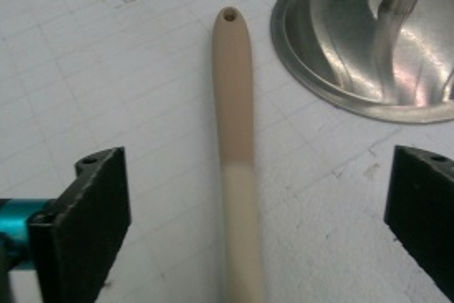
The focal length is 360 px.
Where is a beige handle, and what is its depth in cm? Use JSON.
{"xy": [239, 163], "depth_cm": 17.7}
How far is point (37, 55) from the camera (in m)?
0.232
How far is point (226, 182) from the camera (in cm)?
17.5
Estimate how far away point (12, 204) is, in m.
0.077
